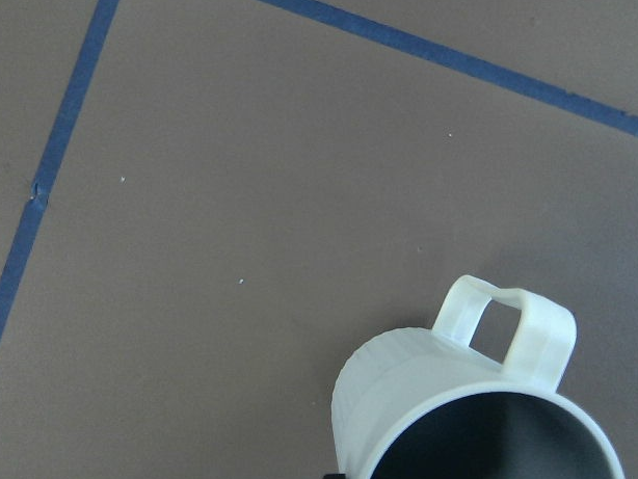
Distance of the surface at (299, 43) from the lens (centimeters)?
roughly 24.4 cm

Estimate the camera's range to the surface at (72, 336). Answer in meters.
roughly 0.242 m

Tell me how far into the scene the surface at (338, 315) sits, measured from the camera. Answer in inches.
roughly 9.6 in

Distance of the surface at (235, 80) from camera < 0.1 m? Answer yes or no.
no

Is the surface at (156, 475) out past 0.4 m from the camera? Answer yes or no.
no

